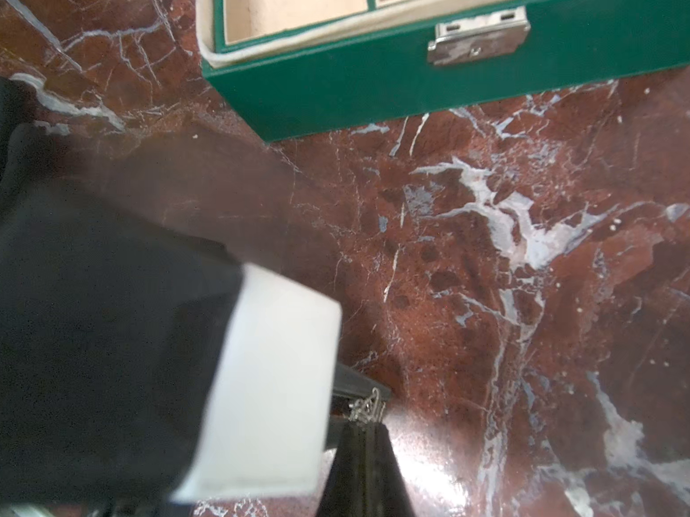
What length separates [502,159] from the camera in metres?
0.157

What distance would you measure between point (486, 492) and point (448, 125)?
0.590ft

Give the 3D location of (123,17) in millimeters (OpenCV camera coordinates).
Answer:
(-156, -161, 227)

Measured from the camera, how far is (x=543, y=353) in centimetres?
14.3

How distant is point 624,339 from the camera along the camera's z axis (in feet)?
0.445

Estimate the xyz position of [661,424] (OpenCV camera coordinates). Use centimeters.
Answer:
(14.7, 7.2, 12.9)

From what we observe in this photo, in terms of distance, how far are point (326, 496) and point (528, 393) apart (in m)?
0.124

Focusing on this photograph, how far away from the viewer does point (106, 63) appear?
0.226m

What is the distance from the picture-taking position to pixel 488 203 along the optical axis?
0.514 ft

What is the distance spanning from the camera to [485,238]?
0.155 m

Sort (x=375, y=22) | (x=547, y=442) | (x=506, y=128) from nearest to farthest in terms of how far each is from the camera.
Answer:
1. (x=375, y=22)
2. (x=547, y=442)
3. (x=506, y=128)

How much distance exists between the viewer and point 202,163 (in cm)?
19.9

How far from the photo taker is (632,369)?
134 mm

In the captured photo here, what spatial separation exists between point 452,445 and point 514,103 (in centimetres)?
17.2

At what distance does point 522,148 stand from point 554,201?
0.031 metres

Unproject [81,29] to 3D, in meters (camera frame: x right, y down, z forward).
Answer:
(-0.191, -0.156, 0.235)

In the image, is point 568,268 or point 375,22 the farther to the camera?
point 568,268

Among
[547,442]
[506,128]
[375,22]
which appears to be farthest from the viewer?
[506,128]

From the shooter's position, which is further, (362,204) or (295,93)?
(362,204)

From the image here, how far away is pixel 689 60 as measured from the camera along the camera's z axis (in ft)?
0.451

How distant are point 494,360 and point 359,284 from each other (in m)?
0.079
